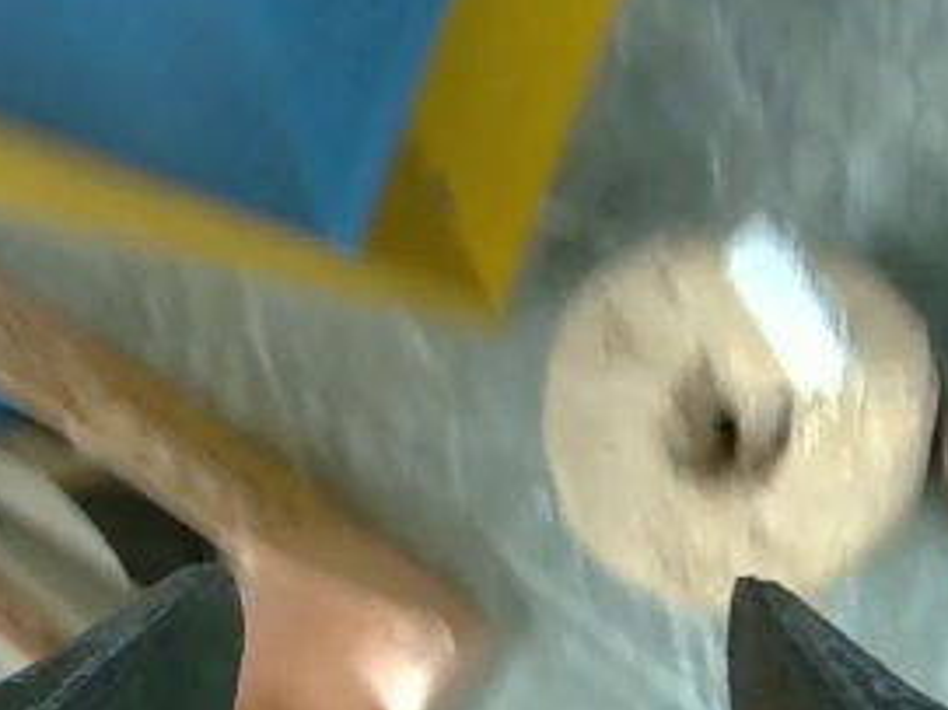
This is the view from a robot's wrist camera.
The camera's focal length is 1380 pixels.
Q1. Check whether the width of the tan roll located at column 704, row 473 is under 7 cm. Return a boolean.
A1. false

